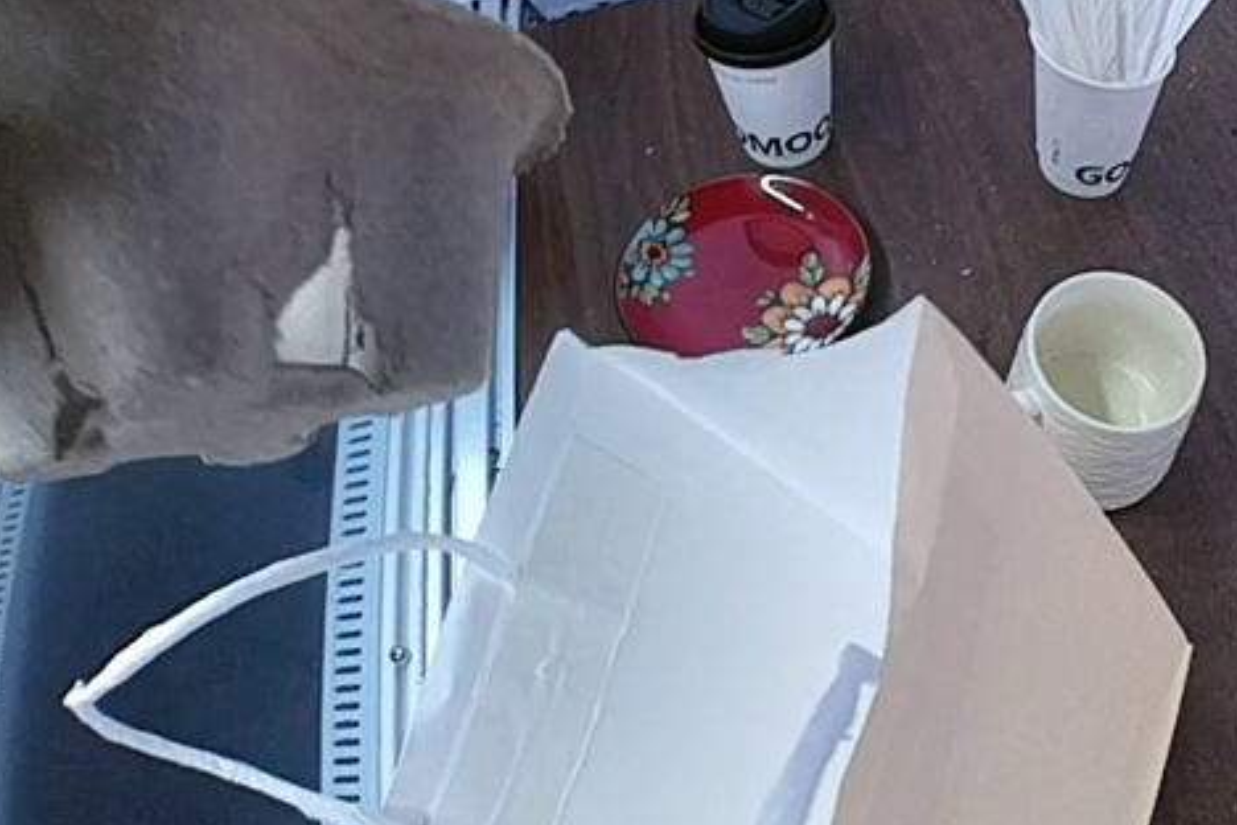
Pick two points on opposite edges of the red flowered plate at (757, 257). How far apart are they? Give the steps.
Real size ≈ 15.6 cm
Edges: (619, 268), (870, 261)
Apparent size = √((870 - 619)² + (268 - 261)²) = 251 px
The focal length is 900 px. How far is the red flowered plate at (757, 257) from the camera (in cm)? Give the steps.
Depth = focal length × real size / apparent size = 900 × 15.6 / 251 = 55.9 cm
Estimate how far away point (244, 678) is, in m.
0.52
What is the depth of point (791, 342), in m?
0.52
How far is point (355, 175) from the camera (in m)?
0.10
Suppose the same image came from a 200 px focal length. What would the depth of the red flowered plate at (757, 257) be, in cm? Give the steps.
Depth = focal length × real size / apparent size = 200 × 15.6 / 251 = 12.4 cm
